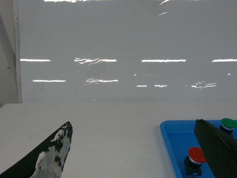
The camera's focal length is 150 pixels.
Quick one: is the red button at (x=195, y=160) leftward of the tool tip? (yes/no)
Answer:
no
remaining gripper advance to the red button at (x=195, y=160), in m? Digits only.
Answer:
0.117
For alignment with the red button at (x=195, y=160), how much vertical motion in the tool frame does the gripper need, in m? Digits only. Use signs: + is down.
Answer:
0.206
